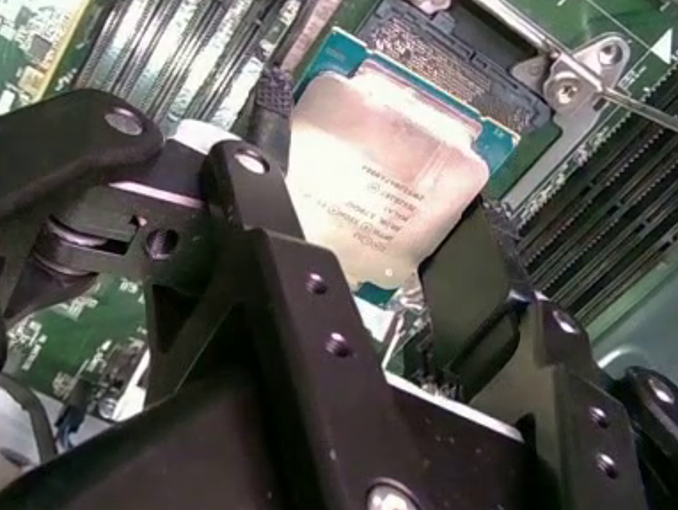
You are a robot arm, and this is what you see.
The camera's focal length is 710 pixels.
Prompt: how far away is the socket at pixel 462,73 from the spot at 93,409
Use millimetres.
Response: Roughly 163 mm.

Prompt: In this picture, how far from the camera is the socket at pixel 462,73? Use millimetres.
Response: 170 mm from the camera.

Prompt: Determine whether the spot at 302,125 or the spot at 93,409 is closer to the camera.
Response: The spot at 302,125, I think.

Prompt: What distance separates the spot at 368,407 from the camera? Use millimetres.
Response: 73 mm or so.

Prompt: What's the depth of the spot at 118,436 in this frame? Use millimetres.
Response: About 65 mm from the camera.

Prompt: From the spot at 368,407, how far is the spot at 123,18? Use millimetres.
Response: Around 126 mm, point to point.

